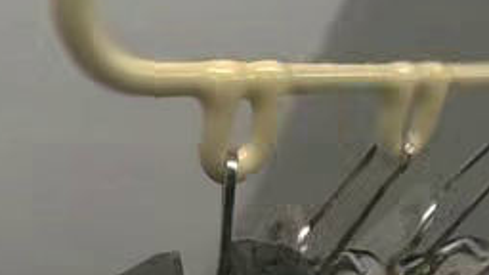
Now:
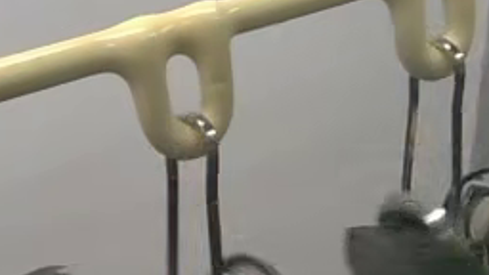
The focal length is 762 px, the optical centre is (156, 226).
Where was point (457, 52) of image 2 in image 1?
moved
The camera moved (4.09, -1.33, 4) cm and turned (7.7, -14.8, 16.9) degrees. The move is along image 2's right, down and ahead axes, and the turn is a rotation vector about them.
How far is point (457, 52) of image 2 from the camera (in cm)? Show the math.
Same point in image 1: it moved, so can't triangulate
Depth by eye: about 17.5 cm
